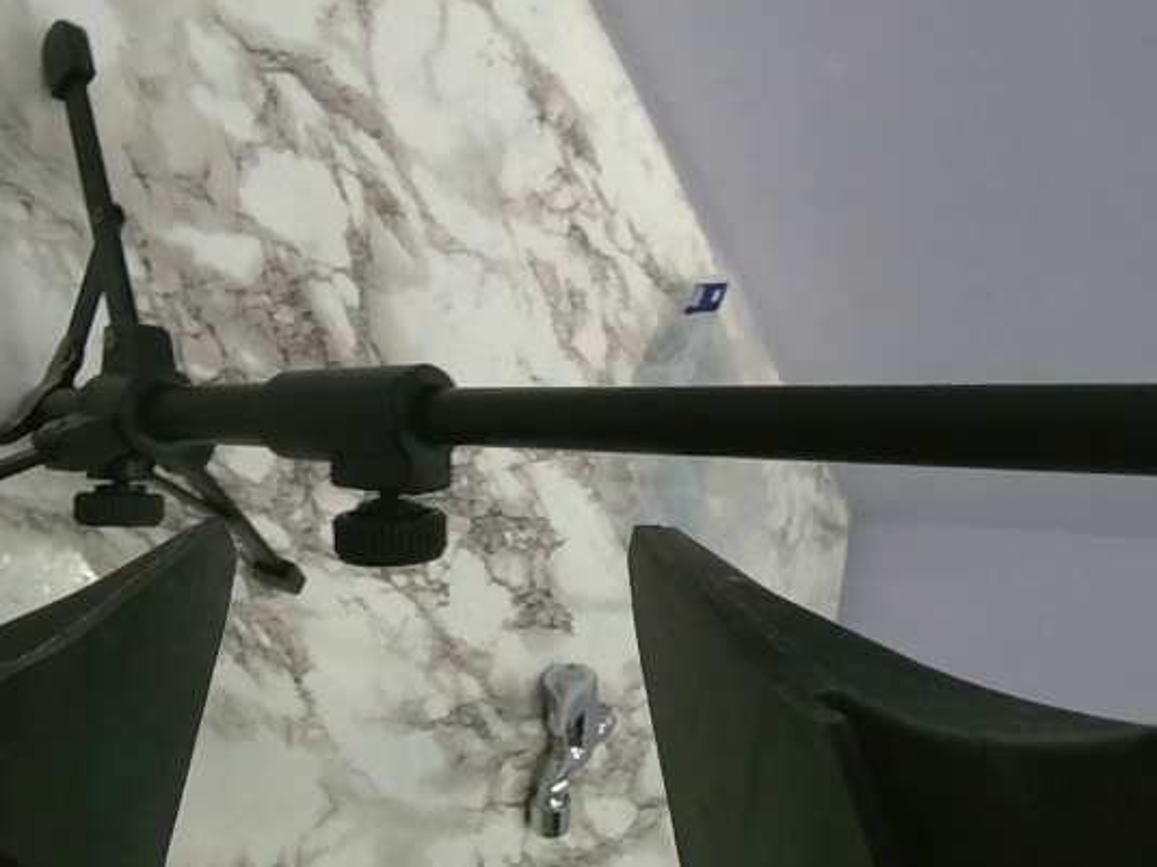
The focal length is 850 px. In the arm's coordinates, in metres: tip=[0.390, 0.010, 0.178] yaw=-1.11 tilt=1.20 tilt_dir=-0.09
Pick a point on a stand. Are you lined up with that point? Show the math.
Stand: at (137, 429)
Going straight down, the gripper lands at: (371, 543)
Gap right in the image ≈ -0.003 m
Gap up in the image ≈ 0.024 m
Image right, in the arm's axes = (cos(yaw), sin(yaw)) = (cos(-1.11), sin(-1.11)) = (0.445, -0.896)
Image up, in the arm's axes = (-sin(yaw), cos(yaw)) = (0.896, 0.445)
Move = gap right * image right + gap up * image up = -0.003 * (0.445, -0.896) + 0.024 * (0.896, 0.445) = (0.020, 0.013) m
Goal = tip + move = (0.390, 0.010) + (0.020, 0.013) = (0.410, 0.023) m
Distance to move = sqrt(0.020^2 + 0.013^2) = 0.024 m
Lined up (within 0.02 m)? 0.024 >= 0.02, so no
